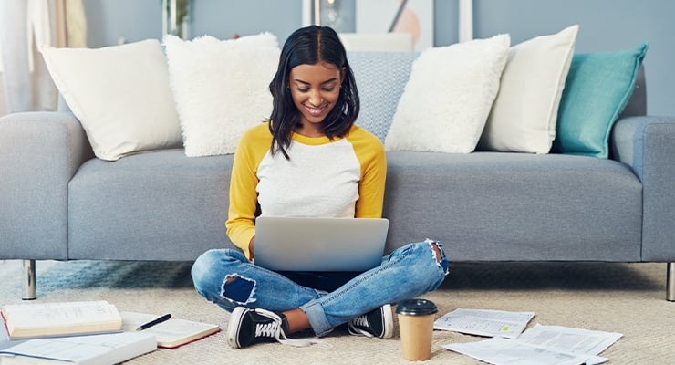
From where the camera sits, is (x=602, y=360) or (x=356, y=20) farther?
(x=356, y=20)

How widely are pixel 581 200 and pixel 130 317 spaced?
1.35 m

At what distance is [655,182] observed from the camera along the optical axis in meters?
2.43

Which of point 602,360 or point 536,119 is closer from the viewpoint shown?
point 602,360

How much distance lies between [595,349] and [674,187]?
79cm

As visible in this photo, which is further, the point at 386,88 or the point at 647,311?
the point at 386,88

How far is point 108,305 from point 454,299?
1028 mm

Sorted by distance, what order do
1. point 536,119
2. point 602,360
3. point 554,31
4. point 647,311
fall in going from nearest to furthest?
point 602,360 → point 647,311 → point 536,119 → point 554,31

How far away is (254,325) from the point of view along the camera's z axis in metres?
1.89

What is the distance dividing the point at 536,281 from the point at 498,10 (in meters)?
3.30

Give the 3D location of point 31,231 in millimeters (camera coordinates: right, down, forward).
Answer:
(-929, 148, 2449)

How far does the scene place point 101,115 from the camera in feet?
8.52

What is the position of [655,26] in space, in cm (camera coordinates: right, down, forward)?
(216, -105, 547)

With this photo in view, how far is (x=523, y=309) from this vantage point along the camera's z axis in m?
2.32

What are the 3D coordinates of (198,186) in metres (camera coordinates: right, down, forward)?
(-0.42, 0.01, 2.45)

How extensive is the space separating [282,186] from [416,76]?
38.3 inches

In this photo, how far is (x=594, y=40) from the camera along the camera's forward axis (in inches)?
218

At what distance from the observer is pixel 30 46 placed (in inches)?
167

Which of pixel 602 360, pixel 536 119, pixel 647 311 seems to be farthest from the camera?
pixel 536 119

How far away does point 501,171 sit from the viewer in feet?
8.06

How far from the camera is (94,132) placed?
2568 millimetres

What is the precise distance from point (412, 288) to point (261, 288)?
0.37 m

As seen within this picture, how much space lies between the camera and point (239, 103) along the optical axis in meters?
2.64
